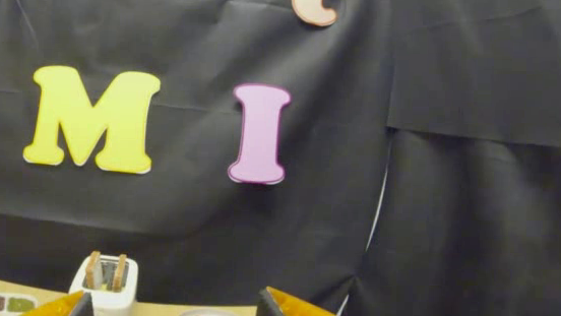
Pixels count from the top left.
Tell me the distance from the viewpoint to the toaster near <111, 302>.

47.2cm

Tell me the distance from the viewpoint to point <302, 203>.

98.7cm

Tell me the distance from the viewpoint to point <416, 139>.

98.3cm

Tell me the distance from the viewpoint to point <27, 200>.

68.1cm

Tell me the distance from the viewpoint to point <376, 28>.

107.6cm

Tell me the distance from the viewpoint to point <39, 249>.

69.2cm

